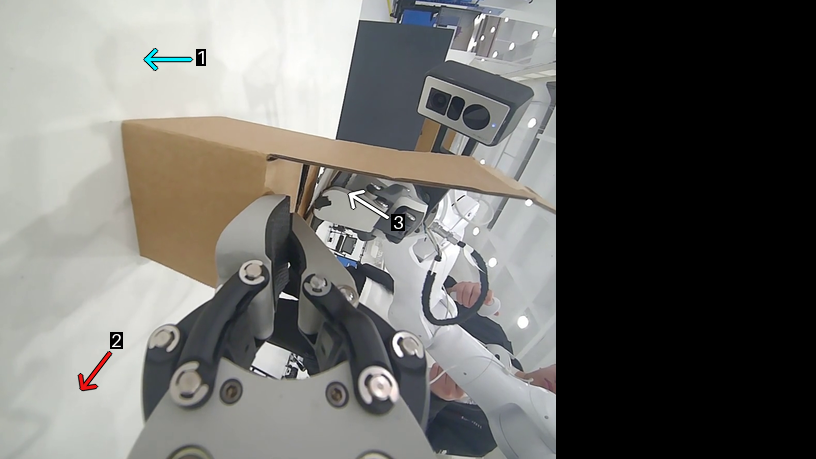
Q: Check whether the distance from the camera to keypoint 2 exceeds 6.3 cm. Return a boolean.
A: true
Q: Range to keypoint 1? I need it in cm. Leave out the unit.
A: 11.4
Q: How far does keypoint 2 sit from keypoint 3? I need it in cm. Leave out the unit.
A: 19.2
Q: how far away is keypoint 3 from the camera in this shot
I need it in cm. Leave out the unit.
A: 14.7
